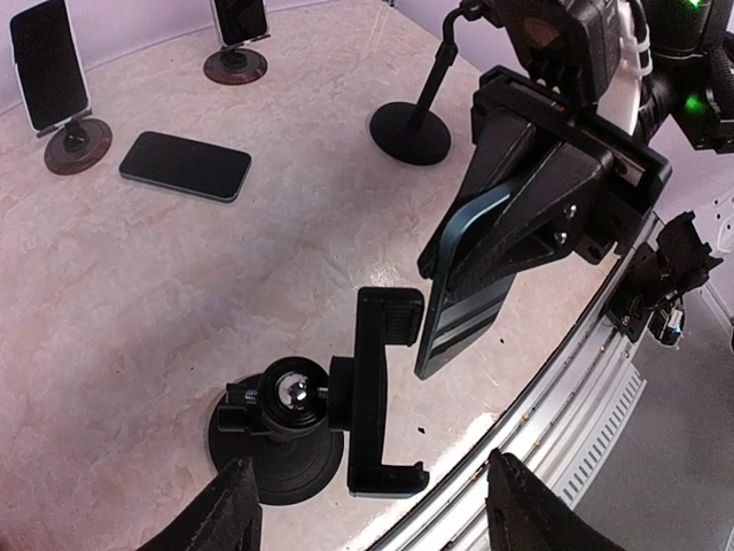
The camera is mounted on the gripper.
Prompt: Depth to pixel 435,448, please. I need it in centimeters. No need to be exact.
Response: Close to 34cm.

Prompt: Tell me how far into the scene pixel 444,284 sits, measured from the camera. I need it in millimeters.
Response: It's 165mm away.

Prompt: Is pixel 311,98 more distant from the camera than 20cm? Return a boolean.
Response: true

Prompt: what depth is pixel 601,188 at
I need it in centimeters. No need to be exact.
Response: Somewhere near 16cm.

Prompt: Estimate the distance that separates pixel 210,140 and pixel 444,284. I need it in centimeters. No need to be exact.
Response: 39cm or so.

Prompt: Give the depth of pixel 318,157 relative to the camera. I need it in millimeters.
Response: Close to 467mm.

